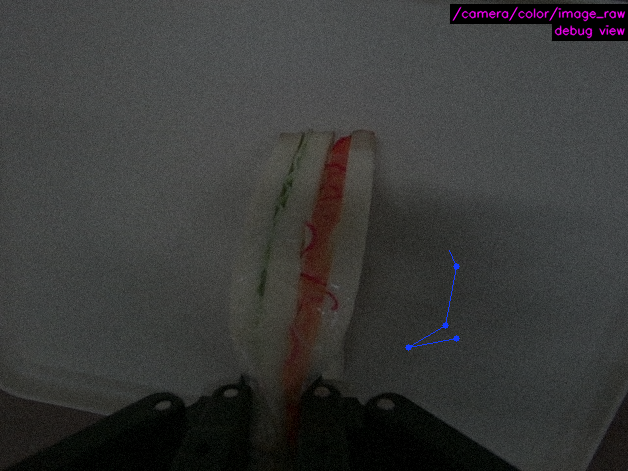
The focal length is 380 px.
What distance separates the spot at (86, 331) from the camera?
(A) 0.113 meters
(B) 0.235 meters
(B)

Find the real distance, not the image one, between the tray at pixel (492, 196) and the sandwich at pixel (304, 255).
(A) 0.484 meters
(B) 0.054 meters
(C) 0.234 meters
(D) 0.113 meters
(D)

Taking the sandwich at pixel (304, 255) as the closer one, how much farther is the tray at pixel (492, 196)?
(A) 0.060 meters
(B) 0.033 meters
(A)

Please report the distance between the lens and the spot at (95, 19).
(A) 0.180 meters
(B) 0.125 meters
(A)

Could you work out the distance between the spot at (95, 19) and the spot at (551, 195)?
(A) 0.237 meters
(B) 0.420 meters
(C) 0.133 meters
(A)

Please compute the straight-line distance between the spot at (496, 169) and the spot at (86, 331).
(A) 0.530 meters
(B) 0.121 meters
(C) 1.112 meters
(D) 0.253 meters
(D)

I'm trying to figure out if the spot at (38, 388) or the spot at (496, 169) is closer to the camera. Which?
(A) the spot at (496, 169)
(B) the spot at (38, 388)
(A)

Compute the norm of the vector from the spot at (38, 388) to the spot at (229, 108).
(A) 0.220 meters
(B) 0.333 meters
(A)

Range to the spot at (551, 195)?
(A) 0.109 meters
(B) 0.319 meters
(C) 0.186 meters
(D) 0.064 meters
(C)

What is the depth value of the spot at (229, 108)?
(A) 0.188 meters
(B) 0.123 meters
(A)

